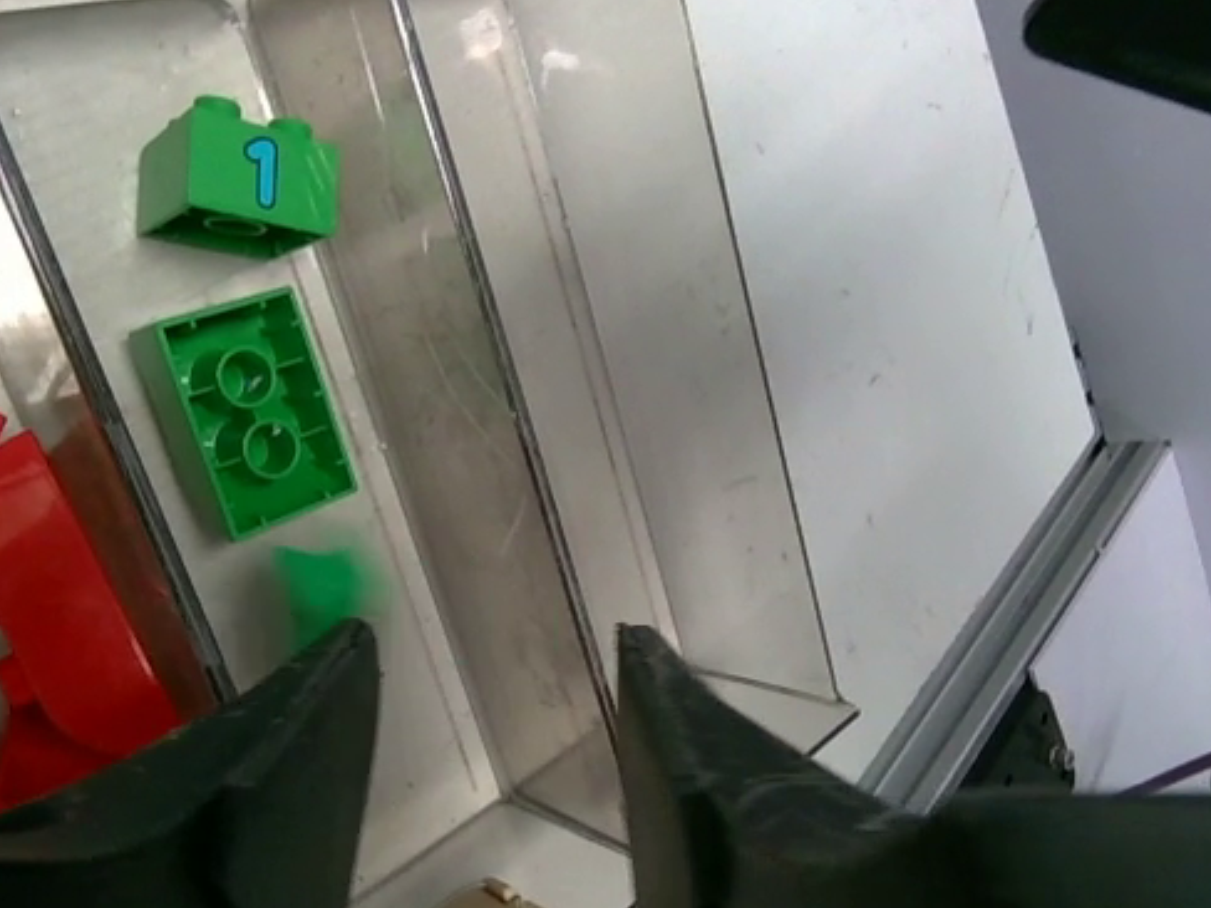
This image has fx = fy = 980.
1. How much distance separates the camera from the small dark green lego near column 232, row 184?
Roughly 7.5 inches from the viewpoint.
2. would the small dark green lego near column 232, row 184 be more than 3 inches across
no
